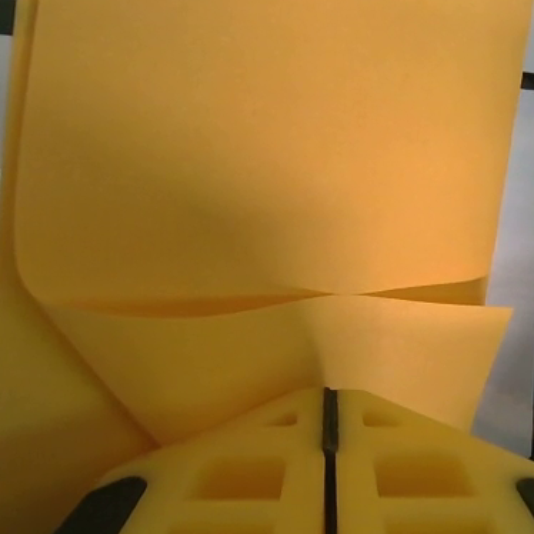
Determine whether the thin orange-yellow paper sheet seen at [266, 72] is within 4 inches of the end-effector fingertips.
A) No
B) Yes
Answer:
B
